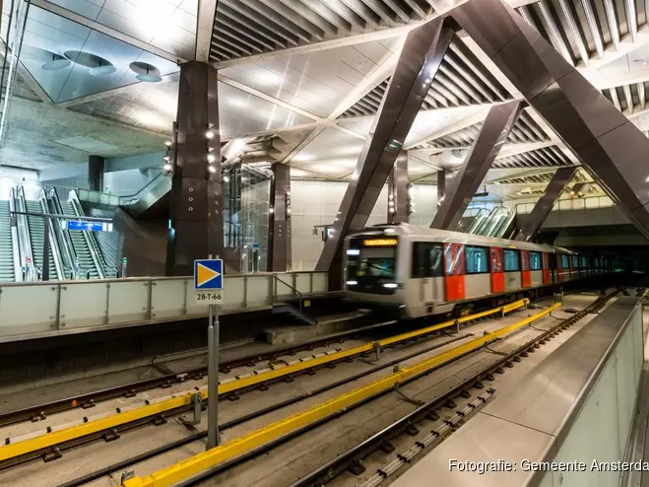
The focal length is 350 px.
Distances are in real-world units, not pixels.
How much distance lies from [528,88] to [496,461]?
996 centimetres

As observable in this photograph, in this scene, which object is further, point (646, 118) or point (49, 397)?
point (646, 118)

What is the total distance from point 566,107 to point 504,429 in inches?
348

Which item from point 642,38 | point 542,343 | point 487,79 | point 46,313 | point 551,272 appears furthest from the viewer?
point 551,272

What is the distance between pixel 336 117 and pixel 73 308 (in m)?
15.2

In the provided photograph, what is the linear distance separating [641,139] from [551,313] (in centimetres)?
848

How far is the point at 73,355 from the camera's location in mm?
6528

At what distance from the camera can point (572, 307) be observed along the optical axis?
15490 mm

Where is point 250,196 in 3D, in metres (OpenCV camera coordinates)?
(-6.16, -3.87, 28.68)

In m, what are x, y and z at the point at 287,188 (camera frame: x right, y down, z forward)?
(-2.71, -3.89, 24.80)

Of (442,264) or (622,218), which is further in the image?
(622,218)

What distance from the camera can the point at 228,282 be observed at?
900 cm

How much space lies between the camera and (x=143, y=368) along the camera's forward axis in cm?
711

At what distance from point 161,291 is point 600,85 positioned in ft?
61.9

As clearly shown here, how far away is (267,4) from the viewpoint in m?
10.1

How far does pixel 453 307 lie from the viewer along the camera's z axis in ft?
35.4

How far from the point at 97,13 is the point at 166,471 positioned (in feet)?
39.5

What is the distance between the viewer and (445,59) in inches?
567

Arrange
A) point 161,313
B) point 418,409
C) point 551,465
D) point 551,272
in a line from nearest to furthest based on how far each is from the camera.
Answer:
point 551,465 → point 418,409 → point 161,313 → point 551,272

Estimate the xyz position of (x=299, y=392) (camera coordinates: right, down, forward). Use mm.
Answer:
(-428, 2530, 5916)

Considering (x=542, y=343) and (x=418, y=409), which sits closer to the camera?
(x=418, y=409)

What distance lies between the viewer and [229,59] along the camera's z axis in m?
12.1

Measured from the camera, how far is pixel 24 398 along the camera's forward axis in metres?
5.37
